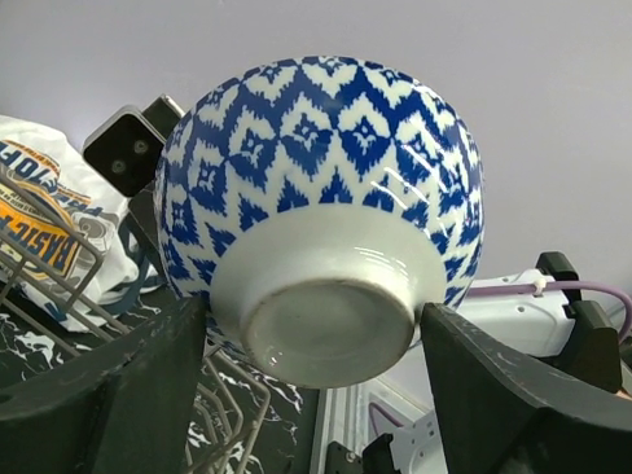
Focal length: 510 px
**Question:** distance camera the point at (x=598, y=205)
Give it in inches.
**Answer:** ~29 in

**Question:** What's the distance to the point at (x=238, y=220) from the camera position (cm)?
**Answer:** ~14 cm

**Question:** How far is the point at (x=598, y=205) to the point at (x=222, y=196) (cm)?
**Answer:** ~75 cm

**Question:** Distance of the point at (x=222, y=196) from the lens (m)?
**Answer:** ~0.14 m

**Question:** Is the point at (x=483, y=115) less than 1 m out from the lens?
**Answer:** yes

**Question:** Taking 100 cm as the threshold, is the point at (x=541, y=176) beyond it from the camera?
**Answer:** no

